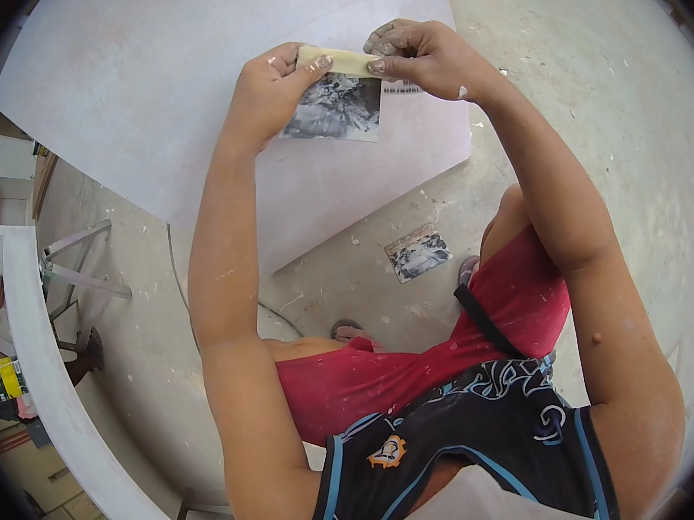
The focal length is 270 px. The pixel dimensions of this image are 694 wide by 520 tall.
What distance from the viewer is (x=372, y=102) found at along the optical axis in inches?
9.51

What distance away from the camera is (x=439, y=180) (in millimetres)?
603

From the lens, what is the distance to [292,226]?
53.7cm

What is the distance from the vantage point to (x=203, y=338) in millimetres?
227

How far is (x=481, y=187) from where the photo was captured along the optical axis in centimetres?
58.2

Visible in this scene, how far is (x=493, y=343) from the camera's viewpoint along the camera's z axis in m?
0.314

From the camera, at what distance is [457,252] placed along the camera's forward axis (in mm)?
605

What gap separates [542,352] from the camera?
0.308m
